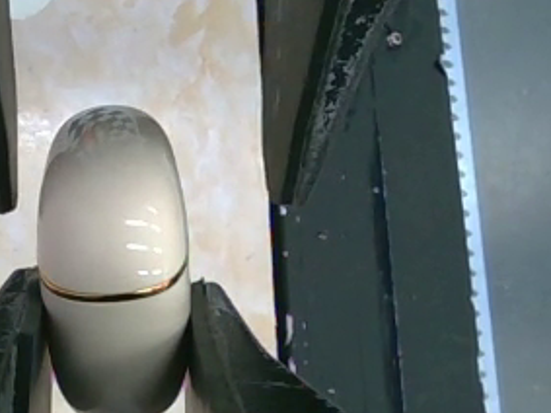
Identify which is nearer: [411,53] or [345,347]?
[345,347]

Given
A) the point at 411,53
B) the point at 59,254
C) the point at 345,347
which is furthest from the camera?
the point at 411,53

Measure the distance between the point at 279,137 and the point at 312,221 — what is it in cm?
30.2

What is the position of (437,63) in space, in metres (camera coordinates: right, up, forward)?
(0.088, 0.081, 0.500)

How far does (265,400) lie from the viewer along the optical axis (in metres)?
0.092

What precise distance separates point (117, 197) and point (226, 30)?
331 mm

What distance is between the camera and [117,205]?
0.116m

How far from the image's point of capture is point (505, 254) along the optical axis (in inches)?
19.75

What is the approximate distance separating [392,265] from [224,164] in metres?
0.105

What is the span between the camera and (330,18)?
11.8 cm

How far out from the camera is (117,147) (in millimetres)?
126

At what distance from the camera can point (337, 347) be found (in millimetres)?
433

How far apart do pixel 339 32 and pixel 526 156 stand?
429 millimetres

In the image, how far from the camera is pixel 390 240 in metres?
0.460

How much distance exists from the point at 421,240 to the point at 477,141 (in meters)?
0.077

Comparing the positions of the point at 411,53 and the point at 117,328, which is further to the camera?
the point at 411,53

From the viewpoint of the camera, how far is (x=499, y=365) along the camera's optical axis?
483 mm

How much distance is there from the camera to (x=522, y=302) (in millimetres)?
502

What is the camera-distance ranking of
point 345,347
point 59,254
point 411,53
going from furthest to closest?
1. point 411,53
2. point 345,347
3. point 59,254

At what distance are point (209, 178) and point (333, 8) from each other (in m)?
0.301

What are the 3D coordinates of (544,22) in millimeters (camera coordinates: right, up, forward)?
(162, 114, 557)

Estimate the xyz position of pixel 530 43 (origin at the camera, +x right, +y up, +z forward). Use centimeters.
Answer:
(15.1, 9.9, 54.8)
